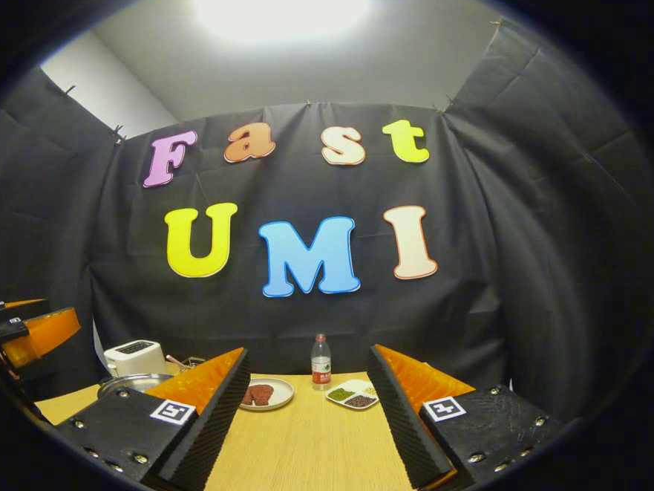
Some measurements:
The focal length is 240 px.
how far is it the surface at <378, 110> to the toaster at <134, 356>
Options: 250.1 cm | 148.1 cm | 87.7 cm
148.1 cm
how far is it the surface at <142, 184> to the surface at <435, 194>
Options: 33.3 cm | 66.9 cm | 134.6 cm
134.6 cm
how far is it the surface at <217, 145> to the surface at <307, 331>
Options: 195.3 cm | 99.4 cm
99.4 cm
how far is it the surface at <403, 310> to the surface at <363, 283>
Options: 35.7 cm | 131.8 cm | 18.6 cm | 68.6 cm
18.6 cm
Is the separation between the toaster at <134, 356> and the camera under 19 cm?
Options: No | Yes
No
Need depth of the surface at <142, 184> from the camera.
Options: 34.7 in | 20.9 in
34.7 in
